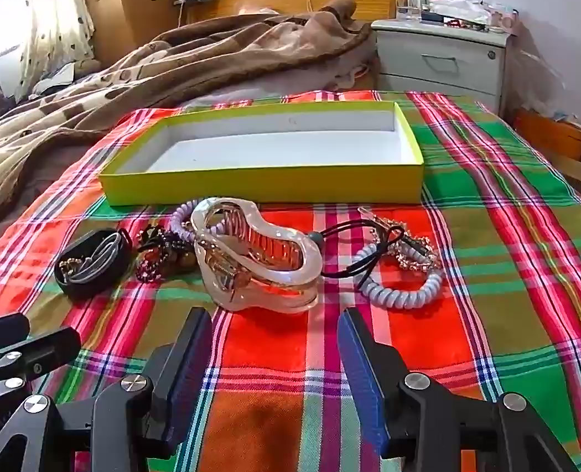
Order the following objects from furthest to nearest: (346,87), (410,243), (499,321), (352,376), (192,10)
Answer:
1. (192,10)
2. (346,87)
3. (410,243)
4. (499,321)
5. (352,376)

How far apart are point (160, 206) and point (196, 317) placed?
0.198 metres

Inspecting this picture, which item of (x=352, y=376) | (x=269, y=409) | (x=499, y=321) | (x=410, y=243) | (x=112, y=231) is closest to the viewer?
(x=352, y=376)

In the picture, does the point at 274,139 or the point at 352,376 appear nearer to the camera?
the point at 352,376

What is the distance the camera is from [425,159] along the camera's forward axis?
0.301 m

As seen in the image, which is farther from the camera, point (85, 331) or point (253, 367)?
point (85, 331)

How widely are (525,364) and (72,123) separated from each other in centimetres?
83.2

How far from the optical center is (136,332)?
0.176m

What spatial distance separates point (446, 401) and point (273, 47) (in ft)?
3.960

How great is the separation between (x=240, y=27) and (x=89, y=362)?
4.942 ft

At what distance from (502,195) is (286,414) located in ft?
0.773

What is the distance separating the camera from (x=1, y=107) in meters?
1.422

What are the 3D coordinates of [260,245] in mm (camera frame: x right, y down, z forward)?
(-17, 6, 188)

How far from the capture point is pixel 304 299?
175 millimetres

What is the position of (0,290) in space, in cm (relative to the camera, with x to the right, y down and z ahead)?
(-24.1, 4.7, 20.5)

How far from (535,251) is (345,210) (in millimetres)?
145

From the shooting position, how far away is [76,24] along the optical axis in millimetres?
1794

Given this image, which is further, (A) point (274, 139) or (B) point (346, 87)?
(B) point (346, 87)

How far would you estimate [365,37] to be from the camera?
86.5 cm

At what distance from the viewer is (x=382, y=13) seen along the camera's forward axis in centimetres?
110.3

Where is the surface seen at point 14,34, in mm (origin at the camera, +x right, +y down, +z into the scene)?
(-1950, -1446, 1495)

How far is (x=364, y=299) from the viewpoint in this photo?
18.4cm

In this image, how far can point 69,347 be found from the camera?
0.448 ft
